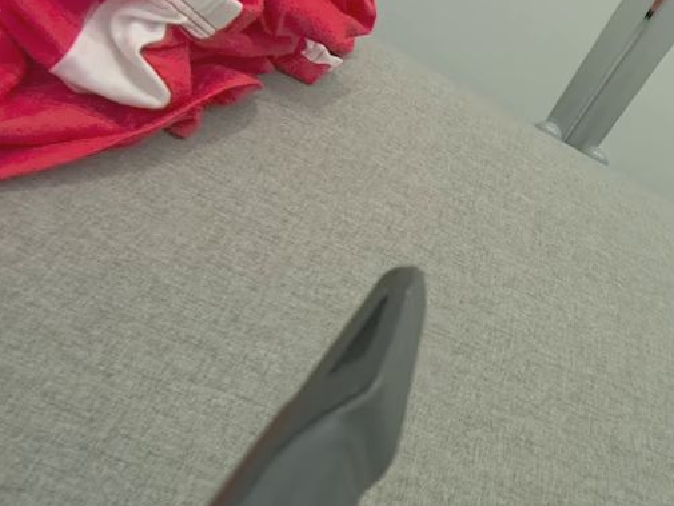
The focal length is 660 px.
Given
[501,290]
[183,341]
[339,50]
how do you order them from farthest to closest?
[339,50] → [501,290] → [183,341]

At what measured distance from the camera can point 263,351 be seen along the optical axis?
0.224 m

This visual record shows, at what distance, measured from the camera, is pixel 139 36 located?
248mm

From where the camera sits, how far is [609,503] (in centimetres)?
21.5

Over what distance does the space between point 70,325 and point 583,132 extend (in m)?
0.666

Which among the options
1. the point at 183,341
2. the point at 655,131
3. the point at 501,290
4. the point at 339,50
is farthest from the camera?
the point at 655,131

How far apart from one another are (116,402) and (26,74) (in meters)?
0.132

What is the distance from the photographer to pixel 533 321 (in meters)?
0.269

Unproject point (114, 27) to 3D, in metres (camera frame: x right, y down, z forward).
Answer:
(-0.072, -0.077, 0.249)

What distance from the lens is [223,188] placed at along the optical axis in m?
0.270

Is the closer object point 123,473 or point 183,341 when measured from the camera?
point 123,473

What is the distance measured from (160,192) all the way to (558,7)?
56.2cm

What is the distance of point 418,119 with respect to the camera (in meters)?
0.362

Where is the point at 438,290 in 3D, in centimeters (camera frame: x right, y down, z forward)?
(4.1, 1.5, 26.6)

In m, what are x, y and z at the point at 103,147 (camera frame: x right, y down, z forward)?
(-0.075, -0.036, 0.249)

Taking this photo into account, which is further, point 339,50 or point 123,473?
point 339,50

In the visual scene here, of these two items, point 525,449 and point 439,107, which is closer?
point 525,449

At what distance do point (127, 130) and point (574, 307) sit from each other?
0.631 feet

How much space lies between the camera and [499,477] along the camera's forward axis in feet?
0.698

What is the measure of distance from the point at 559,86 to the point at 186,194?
57.6 centimetres

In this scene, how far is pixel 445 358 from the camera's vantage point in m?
0.241

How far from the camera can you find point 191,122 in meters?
0.281

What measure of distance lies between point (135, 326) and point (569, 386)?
0.155m
